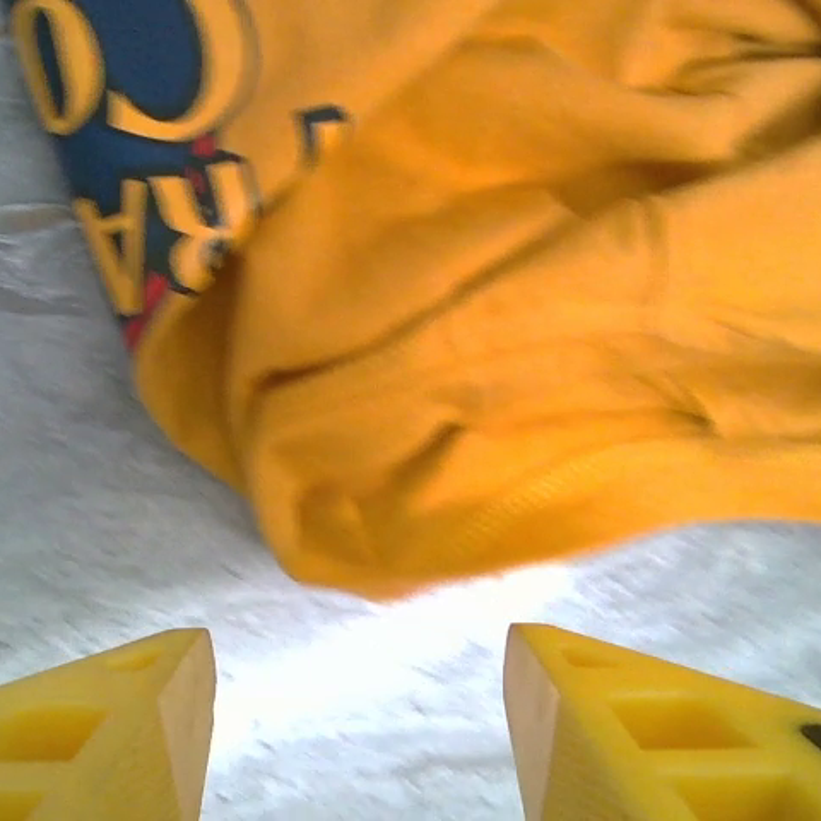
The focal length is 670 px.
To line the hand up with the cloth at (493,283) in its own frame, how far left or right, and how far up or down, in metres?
0.027 m right, then 0.037 m up
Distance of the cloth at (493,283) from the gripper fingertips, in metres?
0.079 m
